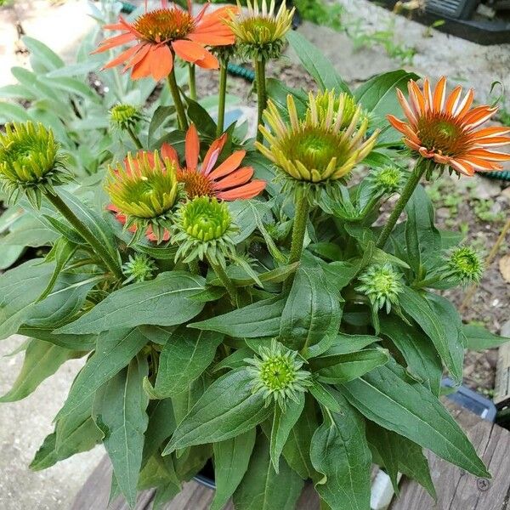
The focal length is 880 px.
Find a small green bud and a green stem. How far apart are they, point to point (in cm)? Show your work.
Small green bud: at (278, 374), depth ≈ 46.9 cm
Green stem: at (403, 200), depth ≈ 50.6 cm
Offset across the image ≈ 12.0 cm
Depth offset = 50.6 − 46.9 = 3.7 cm
Distance = √(offset across the image² + depth offset²) = √(12.0² + 3.7²) = 12.6 cm
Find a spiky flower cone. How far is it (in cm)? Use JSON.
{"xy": [144, 194], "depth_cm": 45.9}
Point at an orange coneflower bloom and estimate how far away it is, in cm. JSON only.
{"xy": [450, 128], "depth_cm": 47.9}
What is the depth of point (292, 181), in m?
0.43
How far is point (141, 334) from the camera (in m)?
0.55
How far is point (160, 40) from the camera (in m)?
0.55
